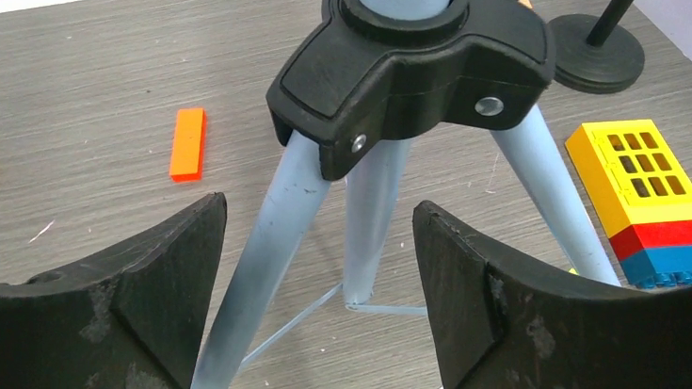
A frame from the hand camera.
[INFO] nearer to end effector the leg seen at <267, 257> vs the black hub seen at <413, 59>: The leg.
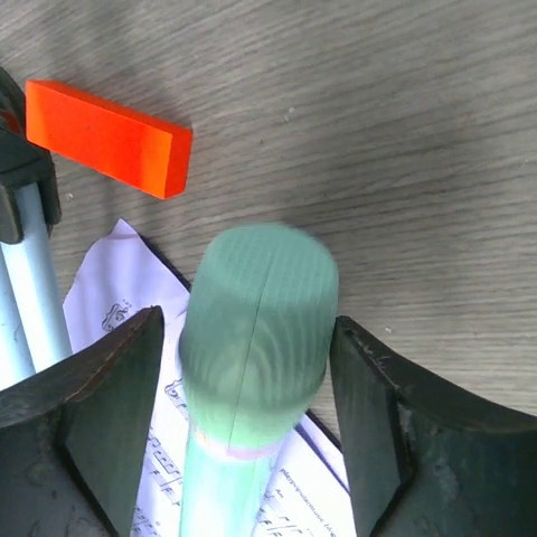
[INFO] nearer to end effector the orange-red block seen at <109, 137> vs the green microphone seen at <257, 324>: The green microphone.
